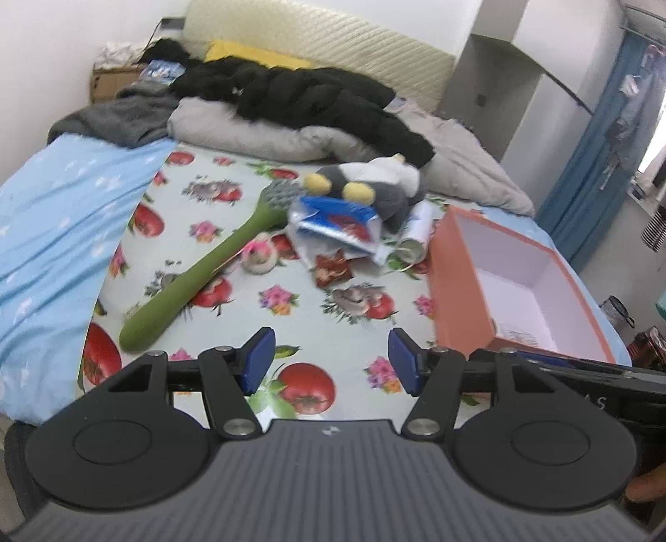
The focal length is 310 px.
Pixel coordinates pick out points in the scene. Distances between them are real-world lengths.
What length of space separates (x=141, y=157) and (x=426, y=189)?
69.3 cm

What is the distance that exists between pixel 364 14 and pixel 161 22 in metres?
1.350

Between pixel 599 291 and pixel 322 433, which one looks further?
pixel 599 291

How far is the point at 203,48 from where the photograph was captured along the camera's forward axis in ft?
4.918

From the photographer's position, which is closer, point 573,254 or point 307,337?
point 307,337

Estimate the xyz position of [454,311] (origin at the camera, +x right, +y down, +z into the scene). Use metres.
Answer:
(0.179, 0.072, 0.428)

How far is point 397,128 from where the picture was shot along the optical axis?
2.495ft

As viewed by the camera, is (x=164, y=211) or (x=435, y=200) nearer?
(x=164, y=211)

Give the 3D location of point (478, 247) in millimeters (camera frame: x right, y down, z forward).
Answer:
(314, -32, 616)

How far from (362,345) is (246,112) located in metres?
0.691

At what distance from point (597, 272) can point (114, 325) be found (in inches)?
111.55

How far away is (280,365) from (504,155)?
2166mm

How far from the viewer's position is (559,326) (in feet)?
1.676

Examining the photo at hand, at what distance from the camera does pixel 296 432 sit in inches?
2.25

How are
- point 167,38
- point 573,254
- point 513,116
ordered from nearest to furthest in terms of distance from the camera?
point 167,38 → point 513,116 → point 573,254

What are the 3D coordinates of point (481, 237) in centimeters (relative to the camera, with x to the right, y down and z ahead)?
(31.4, -5.3, 60.2)

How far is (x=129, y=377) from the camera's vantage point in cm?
7.2

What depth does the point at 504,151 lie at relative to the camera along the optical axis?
6.129ft

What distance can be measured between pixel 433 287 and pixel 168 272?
17.23 inches

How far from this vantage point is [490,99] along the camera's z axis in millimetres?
1953

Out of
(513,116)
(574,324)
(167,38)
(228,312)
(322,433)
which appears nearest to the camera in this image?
(322,433)

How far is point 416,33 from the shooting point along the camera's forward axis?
1671 millimetres

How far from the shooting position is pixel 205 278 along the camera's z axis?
40.0cm
